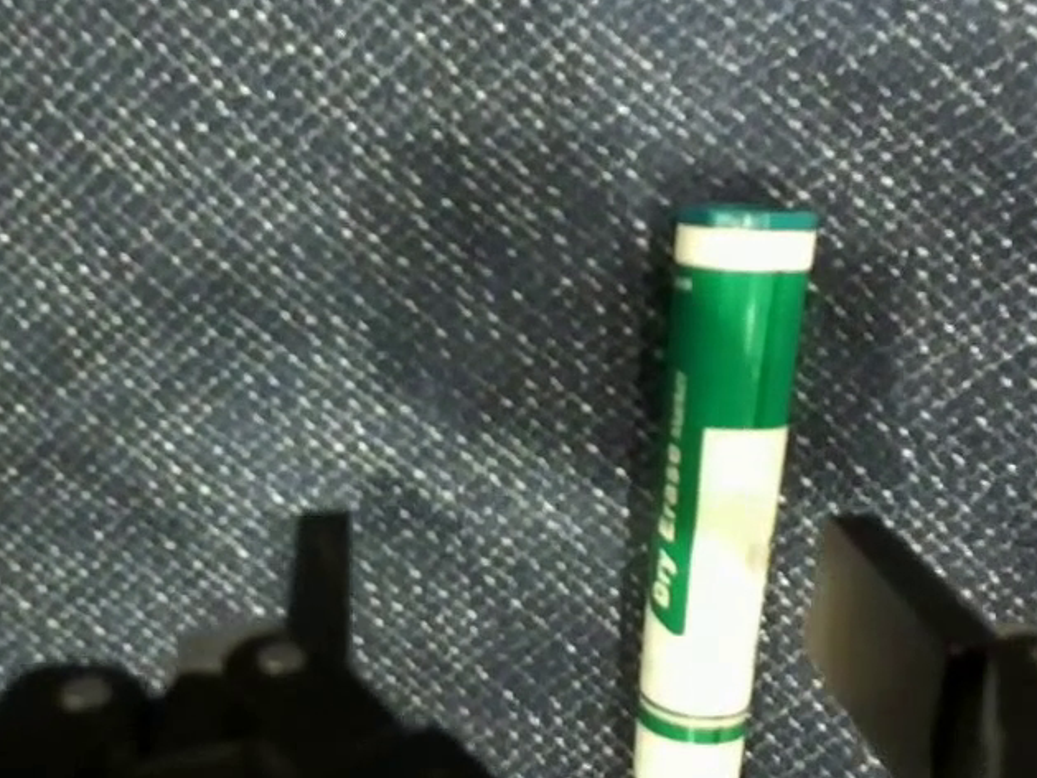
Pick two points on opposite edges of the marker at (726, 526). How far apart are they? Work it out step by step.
Actual size ~ 1.8 cm
Edges: (657, 517), (773, 533)
Size in the image = sqrt((773 - 657)**2 + (533 - 517)**2) = 117 px
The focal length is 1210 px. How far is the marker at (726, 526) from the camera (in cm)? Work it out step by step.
Distance from the camera = focal length * actual size / size in the image = 1210 * 1.8 / 117 = 18.6 cm
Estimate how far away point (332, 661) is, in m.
0.123
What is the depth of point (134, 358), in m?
0.198
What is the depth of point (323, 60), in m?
0.184
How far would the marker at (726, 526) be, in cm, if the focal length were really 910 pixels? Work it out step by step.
Distance from the camera = focal length * actual size / size in the image = 910 * 1.8 / 117 = 14.0 cm
